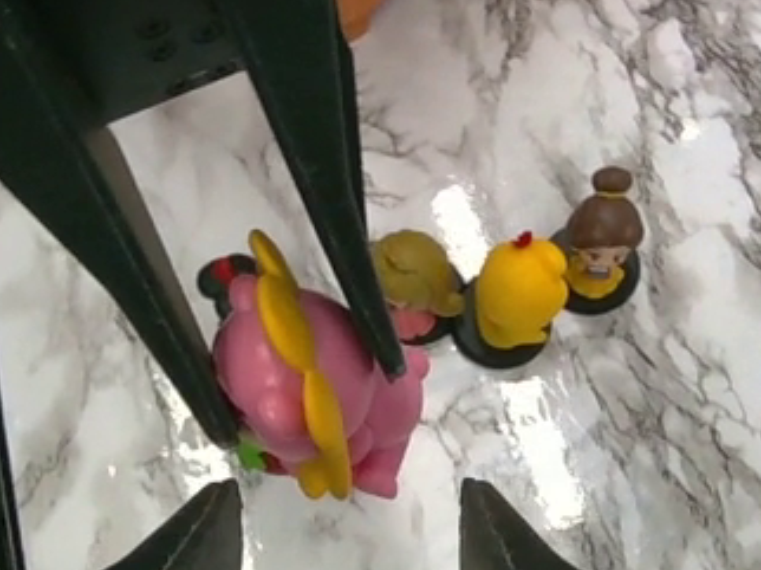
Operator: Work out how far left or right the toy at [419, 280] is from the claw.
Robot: 0.021 meters to the right, more or less.
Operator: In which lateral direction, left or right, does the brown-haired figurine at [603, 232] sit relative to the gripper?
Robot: Should be right.
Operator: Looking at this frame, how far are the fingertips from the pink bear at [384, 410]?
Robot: roughly 0.052 meters
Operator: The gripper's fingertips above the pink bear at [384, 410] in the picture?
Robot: No.
